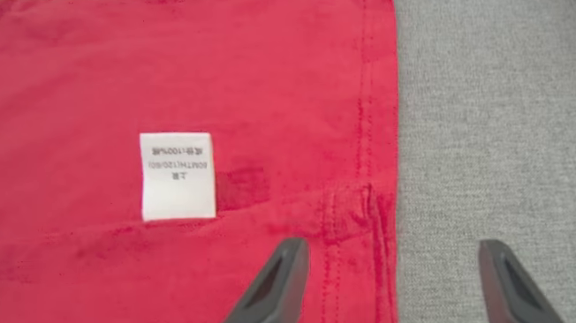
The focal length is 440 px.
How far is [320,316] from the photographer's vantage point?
0.474 feet

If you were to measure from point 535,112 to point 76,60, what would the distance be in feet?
0.770

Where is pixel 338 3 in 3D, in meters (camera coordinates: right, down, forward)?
(0.030, -0.089, 0.257)

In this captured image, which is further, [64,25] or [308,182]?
[64,25]

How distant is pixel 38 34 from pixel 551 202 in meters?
0.283

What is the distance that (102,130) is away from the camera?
0.223m

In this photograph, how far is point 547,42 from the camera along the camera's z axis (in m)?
0.212

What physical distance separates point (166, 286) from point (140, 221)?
0.028m

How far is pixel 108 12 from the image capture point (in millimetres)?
284

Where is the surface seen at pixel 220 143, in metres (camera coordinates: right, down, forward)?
(-0.028, -0.007, 0.204)

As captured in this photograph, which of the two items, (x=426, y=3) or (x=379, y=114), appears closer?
(x=379, y=114)

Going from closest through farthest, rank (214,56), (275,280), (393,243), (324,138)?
(275,280)
(393,243)
(324,138)
(214,56)

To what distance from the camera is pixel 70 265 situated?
0.589ft

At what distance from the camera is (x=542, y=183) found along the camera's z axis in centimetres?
16.2

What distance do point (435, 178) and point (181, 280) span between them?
10.6cm

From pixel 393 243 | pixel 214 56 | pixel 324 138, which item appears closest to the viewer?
pixel 393 243

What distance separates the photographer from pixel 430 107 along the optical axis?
197 mm

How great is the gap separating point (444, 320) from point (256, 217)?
79 mm

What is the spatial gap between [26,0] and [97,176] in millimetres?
153

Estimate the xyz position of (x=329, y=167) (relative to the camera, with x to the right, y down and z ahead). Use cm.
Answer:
(1.7, 0.2, 18.4)

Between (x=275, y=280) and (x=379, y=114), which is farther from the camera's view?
(x=379, y=114)

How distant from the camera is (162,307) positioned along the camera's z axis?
0.162m

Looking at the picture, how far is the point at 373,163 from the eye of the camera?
0.590ft
